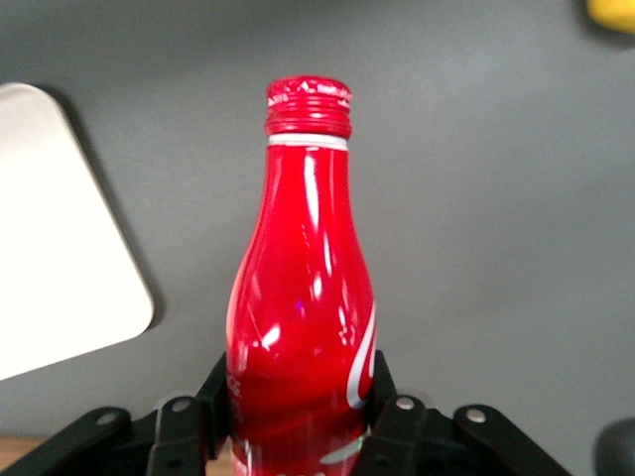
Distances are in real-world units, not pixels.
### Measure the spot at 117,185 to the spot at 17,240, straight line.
About 12.5 cm, straight-line.

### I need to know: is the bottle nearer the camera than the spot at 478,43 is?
yes

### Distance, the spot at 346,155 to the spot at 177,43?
Straight line: 31.0 cm.

